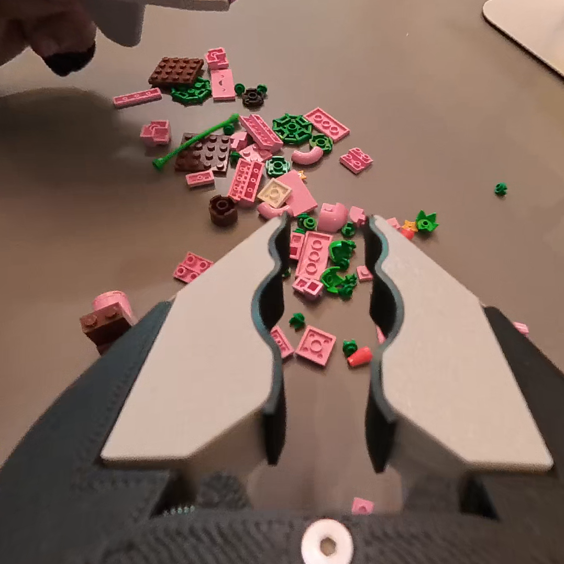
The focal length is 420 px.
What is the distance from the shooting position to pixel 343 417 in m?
0.201

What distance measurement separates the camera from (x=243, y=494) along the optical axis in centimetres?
6.1

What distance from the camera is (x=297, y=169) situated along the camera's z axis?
0.905ft

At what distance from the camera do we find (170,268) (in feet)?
0.791

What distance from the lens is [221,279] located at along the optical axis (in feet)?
0.337

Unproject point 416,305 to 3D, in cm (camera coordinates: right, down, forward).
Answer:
(3.1, 0.5, 9.1)

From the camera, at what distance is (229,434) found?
0.070 metres

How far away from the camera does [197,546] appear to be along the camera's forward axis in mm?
54

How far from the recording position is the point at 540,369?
74mm

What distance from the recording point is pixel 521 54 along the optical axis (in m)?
0.338

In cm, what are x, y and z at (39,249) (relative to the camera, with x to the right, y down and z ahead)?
(-12.9, -2.0, 24.8)

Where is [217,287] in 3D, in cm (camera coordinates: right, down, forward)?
(-1.4, 0.1, 10.1)

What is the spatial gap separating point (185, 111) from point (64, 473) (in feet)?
0.917
